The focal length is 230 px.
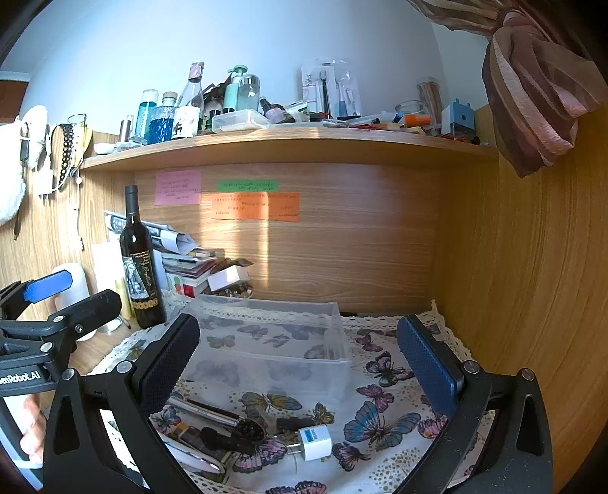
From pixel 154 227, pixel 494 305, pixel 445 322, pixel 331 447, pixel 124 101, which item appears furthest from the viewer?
pixel 124 101

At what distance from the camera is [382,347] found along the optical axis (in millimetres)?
374

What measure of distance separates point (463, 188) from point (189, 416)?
1.790 ft

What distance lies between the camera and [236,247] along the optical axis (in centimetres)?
52.8

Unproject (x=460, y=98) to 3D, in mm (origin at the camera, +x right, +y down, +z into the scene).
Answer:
(357, -339, 343)

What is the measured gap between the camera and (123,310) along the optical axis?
40.8 cm

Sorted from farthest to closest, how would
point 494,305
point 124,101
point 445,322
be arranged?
1. point 124,101
2. point 445,322
3. point 494,305

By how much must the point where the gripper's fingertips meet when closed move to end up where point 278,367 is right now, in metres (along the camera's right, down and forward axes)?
(-0.026, 0.100, 0.125)

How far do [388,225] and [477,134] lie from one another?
272 millimetres

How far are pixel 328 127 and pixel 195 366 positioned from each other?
381 mm

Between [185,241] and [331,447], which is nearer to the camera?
[331,447]

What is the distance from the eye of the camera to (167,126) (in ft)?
1.020

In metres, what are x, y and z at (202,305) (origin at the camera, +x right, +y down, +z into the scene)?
(-0.197, 0.109, 0.443)

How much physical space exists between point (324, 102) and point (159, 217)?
1.582 ft

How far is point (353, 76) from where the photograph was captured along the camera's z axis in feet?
1.236

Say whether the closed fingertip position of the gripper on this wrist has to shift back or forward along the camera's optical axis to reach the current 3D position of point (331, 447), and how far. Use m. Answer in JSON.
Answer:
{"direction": "forward", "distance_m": 0.060}

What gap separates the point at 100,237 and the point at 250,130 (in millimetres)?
451

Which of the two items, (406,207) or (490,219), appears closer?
(490,219)

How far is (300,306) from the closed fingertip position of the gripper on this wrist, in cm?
27.4

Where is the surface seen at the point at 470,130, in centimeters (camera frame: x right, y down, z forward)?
(28.0, -20.0, 26.8)

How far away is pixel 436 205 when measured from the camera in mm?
446

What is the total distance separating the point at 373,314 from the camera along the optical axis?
0.475 metres

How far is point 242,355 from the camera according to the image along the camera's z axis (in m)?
0.251

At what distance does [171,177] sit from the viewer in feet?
1.648

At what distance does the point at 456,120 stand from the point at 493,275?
247 mm

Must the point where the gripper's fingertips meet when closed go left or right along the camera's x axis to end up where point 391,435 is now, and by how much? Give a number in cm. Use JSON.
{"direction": "right", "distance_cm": 10.4}

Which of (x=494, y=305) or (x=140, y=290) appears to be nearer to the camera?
(x=494, y=305)
